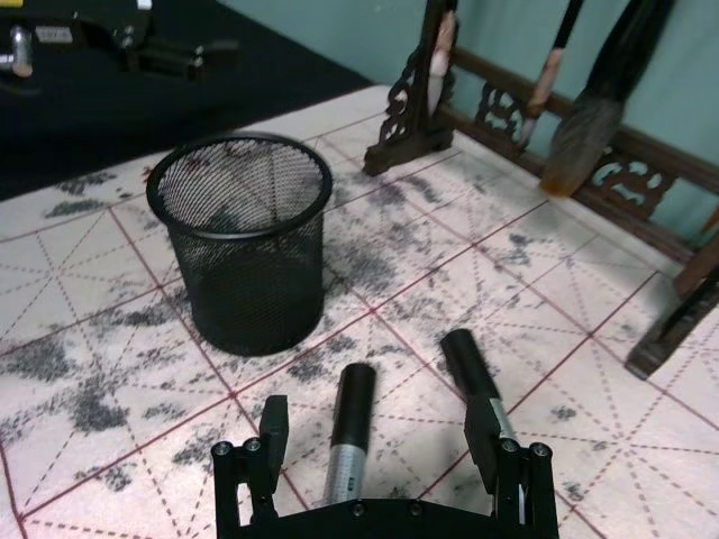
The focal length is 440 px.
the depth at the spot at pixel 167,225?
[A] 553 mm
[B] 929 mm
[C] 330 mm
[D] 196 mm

[D]

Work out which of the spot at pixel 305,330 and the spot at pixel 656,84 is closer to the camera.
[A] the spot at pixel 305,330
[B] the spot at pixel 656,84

[A]

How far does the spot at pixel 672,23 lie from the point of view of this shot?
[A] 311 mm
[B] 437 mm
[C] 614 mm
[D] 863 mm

[A]

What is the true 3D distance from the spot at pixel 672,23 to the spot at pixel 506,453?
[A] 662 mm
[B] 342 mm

[B]

